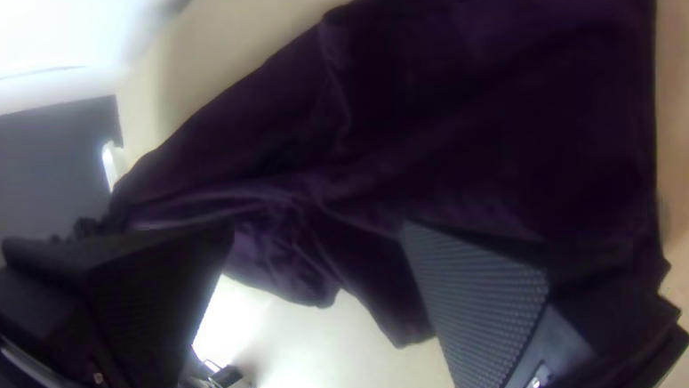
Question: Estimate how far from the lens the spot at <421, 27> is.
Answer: About 155 millimetres.

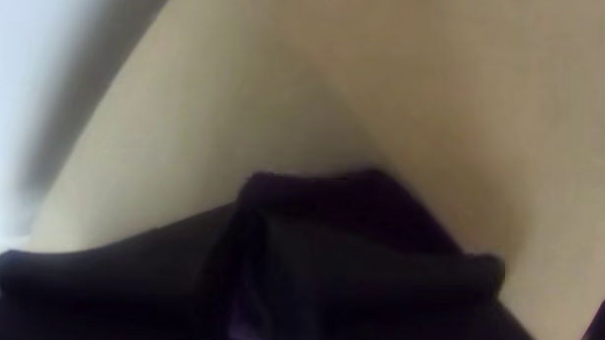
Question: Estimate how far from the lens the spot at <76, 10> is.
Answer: About 309 millimetres.

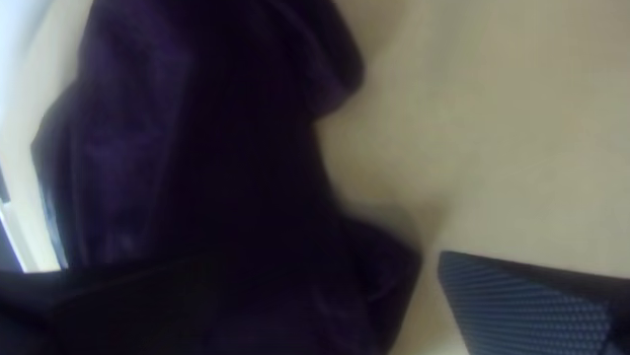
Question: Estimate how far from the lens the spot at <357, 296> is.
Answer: About 150 millimetres.

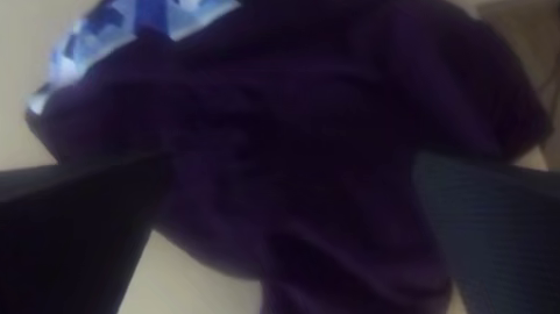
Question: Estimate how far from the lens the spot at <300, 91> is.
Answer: About 229 millimetres.

